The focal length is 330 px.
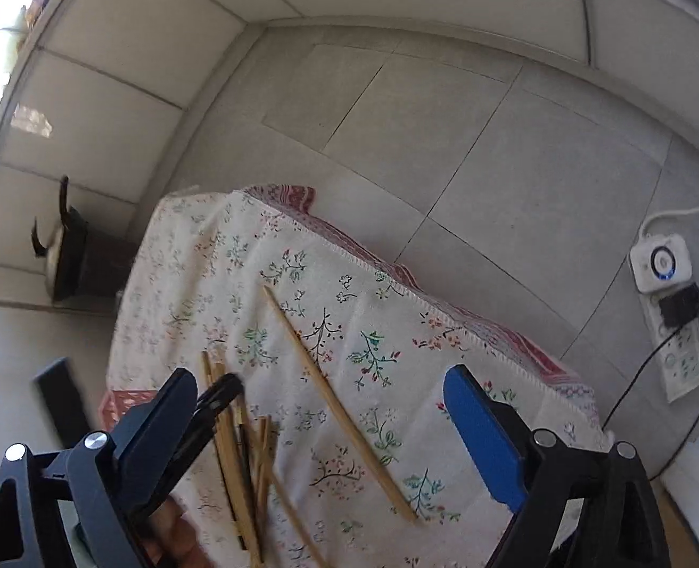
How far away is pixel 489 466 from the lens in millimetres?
77

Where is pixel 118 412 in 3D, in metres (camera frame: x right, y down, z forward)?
(-0.247, 0.142, 0.270)

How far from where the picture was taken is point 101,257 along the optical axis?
812mm

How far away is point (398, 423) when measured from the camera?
210 millimetres

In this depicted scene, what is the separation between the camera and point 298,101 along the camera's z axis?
0.738 metres

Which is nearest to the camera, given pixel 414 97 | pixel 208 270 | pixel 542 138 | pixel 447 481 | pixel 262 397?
pixel 447 481

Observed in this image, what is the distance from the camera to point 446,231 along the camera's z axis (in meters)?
0.485

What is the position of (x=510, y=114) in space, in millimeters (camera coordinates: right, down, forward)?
(272, -277, 443)

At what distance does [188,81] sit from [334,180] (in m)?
0.775

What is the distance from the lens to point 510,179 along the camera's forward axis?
1.434 feet

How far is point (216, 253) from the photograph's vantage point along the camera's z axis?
36.3 cm

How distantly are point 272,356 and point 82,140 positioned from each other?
1.073 metres

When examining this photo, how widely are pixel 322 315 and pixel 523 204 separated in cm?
35.1

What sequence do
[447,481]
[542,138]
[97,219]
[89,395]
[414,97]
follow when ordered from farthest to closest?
[97,219] → [89,395] → [414,97] → [542,138] → [447,481]

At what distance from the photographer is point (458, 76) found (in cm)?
50.3

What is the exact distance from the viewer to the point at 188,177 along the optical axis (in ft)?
3.301

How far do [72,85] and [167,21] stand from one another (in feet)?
1.232

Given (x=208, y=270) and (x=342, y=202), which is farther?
(x=342, y=202)

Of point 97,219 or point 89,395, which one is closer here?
point 89,395

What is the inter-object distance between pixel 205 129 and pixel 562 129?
109.6cm

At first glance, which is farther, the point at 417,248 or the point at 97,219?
the point at 97,219

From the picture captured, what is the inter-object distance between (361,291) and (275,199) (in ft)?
0.640

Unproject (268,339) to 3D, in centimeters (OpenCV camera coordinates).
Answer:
(-7.4, 5.1, 29.1)
